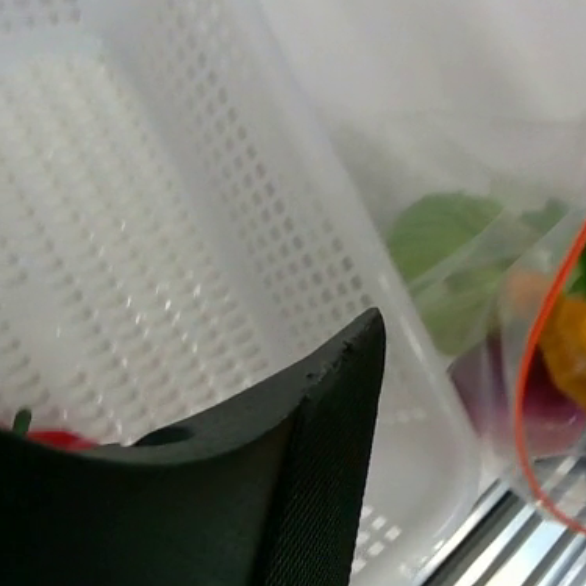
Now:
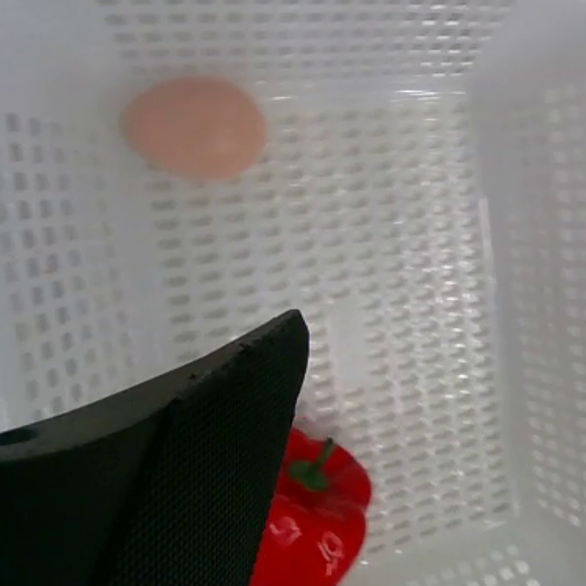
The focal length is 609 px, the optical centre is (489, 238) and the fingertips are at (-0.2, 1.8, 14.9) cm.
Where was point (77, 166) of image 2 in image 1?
out of view
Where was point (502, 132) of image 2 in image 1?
[150, 66]
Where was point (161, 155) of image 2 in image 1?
out of view
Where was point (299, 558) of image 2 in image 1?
out of view
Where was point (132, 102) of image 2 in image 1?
out of view
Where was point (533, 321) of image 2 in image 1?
[254, 245]
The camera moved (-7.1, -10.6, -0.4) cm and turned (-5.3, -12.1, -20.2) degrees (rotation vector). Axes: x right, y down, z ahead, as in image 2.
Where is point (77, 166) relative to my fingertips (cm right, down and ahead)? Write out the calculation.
Same point in image 1: out of view, so can't triangulate
Estimated depth ≈ 26.4 cm
Right of the camera = (x - centre x) · depth / focal length = (77 - 489) · 26.4 / 609 = -17.9 cm
Down from the camera = (y - centre y) · depth / focal length = (166 - 238) · 26.4 / 609 = -3.1 cm
Offset = (right, down, depth) - fingertips = (-17.9, -3.1, 26.4) - (-0.2, 1.8, 14.9) = (-17.7, -4.9, 11.5) cm
Between the fingers? no
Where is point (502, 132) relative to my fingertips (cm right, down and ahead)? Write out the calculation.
Same point in image 1: (150, 66)
Lens distortion: small
Without the rotation = (150, 66) rotated by (5.3, 12.1, 20.2) degrees = (375, -61)
Shift in y = -61 - 132 = -193 px
Pixels from centre = -61 - 238 = -299 px
Depth = (focal length · move down - pixels from centre · move ahead) / shift = (609 · (-10.6) - (-299) · (-0.4)) / (-193) = (-6455.4 - 119.6) / (-193) = -6575 / (-193) = 34.1 cm
Right of the camera = (x - centre x) · depth / focal length = (502 - 489) · 34.1 / 609 = 0.7 cm
Down from the camera = (y - centre y) · depth / focal length = (132 - 238) · 34.1 / 609 = -5.9 cm
Offset = (right, down, depth) - fingertips = (0.7, -5.9, 34.1) - (-0.2, 1.8, 14.9) = (0.9, -7.7, 19.2) cm
Between the fingers? no
